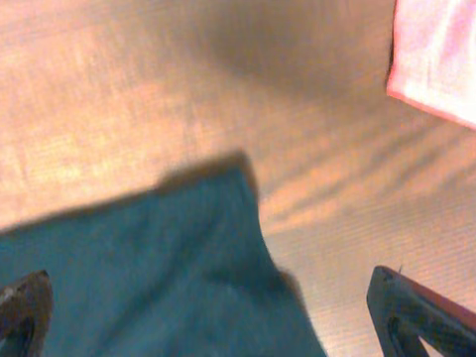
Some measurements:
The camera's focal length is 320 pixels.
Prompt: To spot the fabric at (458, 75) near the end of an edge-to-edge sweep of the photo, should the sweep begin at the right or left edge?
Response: Left.

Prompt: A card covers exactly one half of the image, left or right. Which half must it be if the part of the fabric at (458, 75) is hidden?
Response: Right.

